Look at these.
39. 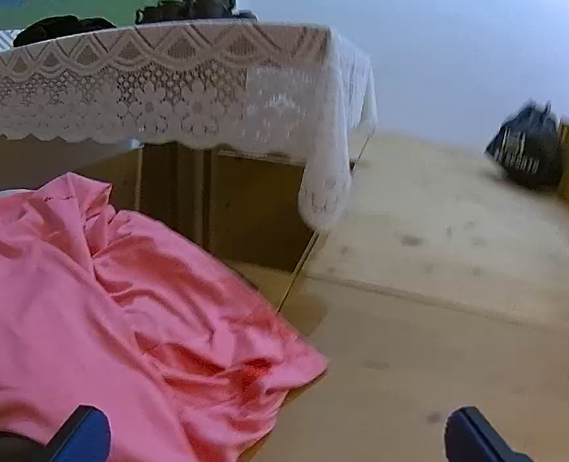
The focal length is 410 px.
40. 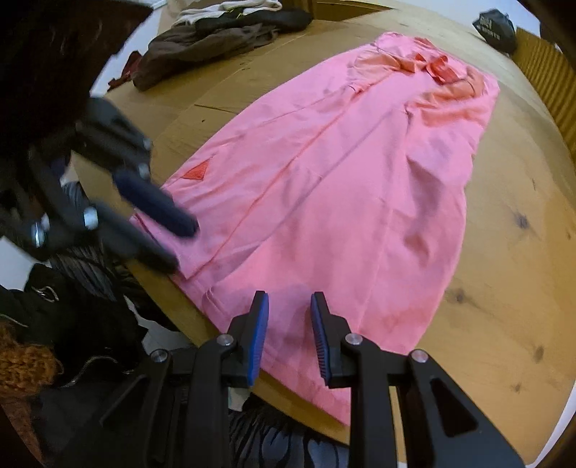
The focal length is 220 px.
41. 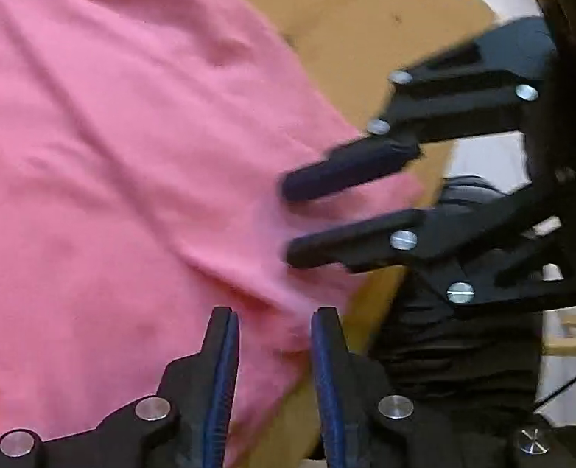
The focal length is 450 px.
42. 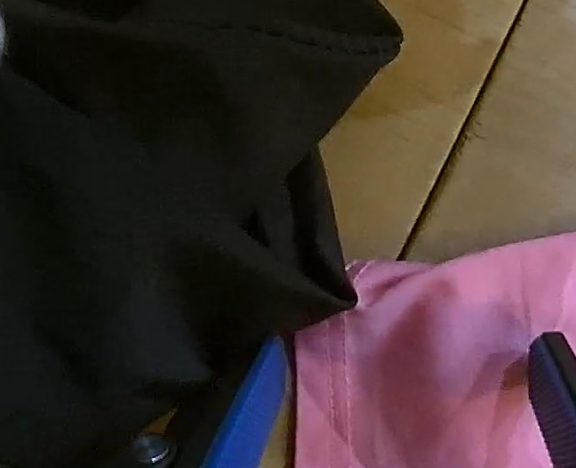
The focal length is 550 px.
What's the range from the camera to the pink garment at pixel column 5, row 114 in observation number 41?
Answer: 14.5 centimetres
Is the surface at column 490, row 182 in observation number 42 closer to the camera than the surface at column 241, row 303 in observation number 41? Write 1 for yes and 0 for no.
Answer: 1
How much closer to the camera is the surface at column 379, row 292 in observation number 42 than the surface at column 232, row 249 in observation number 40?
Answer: 2.4 centimetres
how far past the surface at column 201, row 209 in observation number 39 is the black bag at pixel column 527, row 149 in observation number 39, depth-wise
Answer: 19.9 centimetres
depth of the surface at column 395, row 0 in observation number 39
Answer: 147.7 centimetres
